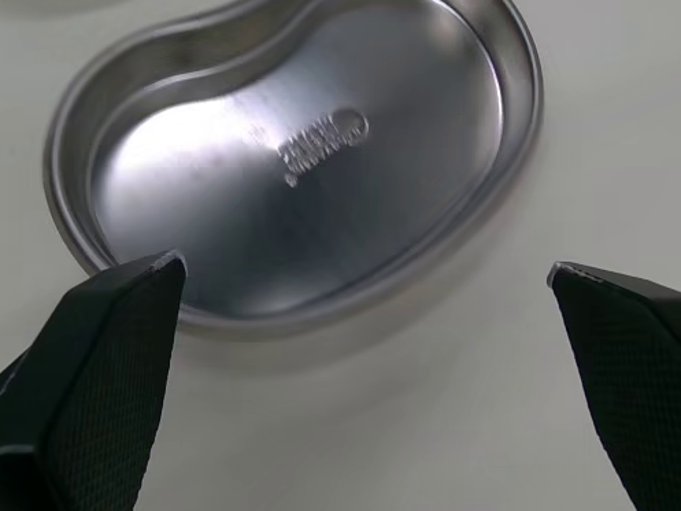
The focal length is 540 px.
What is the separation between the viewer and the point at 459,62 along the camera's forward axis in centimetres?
21.4

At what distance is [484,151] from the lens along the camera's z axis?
8.19 inches

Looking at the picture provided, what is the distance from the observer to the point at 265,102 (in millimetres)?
200

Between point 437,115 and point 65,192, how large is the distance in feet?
0.45

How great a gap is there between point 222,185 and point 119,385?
130 mm

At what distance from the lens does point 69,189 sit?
0.16m

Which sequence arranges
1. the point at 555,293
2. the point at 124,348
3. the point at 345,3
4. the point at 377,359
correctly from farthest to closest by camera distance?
the point at 345,3, the point at 377,359, the point at 555,293, the point at 124,348

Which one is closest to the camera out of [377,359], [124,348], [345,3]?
[124,348]

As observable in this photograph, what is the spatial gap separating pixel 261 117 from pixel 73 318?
5.71 inches

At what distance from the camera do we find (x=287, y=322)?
16.7 cm

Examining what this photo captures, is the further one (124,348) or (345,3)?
(345,3)

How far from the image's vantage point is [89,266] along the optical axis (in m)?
0.15

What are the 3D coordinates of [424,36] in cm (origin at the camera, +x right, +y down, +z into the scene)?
(3.4, -8.9, 21.4)

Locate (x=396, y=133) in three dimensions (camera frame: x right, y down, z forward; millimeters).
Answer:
(22, -47, 206)

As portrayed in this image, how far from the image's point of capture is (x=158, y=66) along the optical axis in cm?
18.6

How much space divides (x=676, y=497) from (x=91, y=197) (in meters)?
0.18

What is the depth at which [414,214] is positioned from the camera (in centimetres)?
19.8

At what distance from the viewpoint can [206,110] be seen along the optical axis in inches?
7.71

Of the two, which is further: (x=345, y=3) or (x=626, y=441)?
(x=345, y=3)

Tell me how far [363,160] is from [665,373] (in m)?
0.14

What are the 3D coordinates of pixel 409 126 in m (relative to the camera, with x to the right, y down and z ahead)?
(0.027, -0.050, 0.207)
